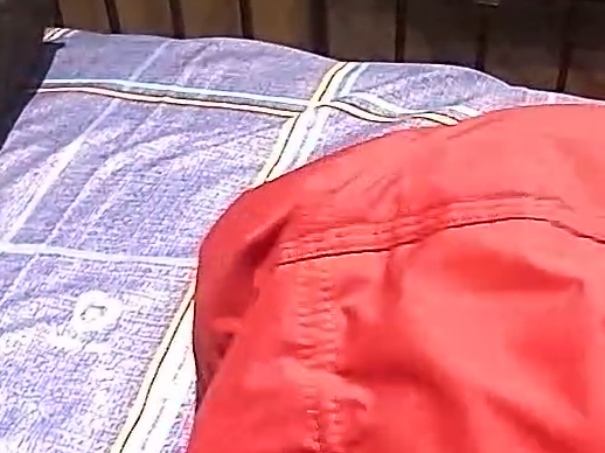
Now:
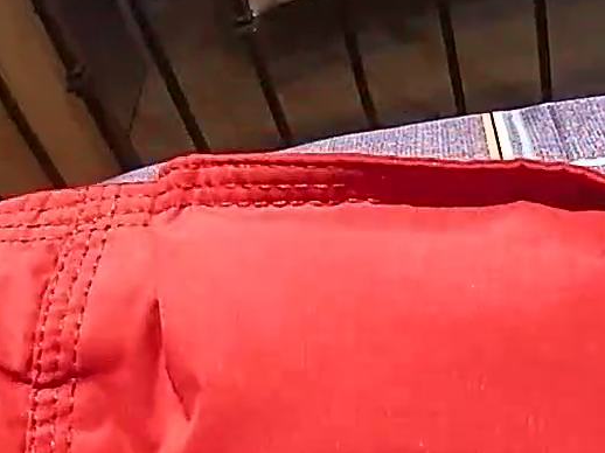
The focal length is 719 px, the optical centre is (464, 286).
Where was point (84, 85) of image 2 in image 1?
out of view
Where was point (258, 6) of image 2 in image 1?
out of view
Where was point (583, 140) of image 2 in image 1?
out of view
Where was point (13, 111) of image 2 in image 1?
out of view
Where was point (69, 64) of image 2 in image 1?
out of view
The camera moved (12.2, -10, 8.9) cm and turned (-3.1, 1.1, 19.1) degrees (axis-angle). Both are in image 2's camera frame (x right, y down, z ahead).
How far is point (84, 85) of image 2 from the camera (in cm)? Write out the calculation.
In image 1: out of view, so can't triangulate
Depth by eye ≈ 71.5 cm
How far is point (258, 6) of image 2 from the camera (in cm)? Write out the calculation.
In image 1: out of view, so can't triangulate
Depth by eye ≈ 105.2 cm
